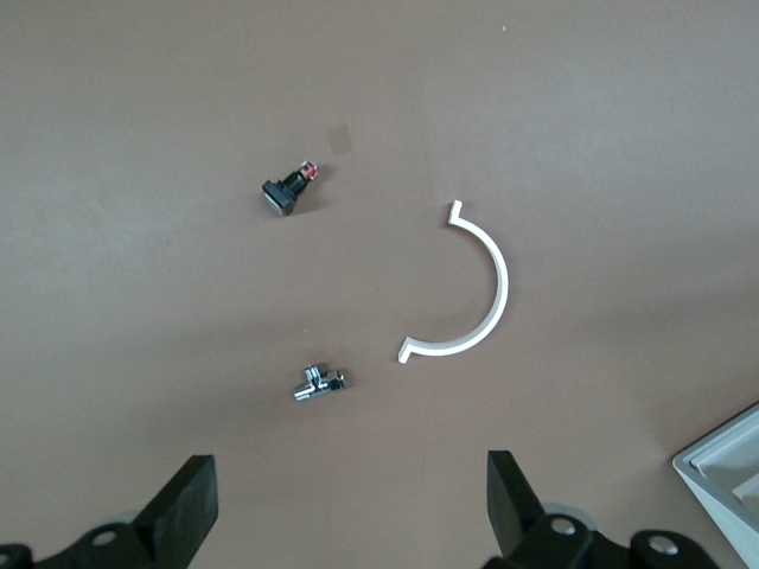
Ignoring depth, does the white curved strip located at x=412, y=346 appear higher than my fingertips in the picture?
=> Yes.
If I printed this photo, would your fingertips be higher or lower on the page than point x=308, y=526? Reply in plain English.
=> The fingertips are higher in the photo.
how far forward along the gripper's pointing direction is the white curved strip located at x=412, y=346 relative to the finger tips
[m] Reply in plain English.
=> Measured along the approach axis, the fingertips are short of the white curved strip located at x=412, y=346 by 0.364m.
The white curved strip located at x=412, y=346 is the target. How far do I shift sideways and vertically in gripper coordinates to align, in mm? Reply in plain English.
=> To line the gripper up with the white curved strip located at x=412, y=346 in its own frame, it should move 43mm to the right and 35mm down.
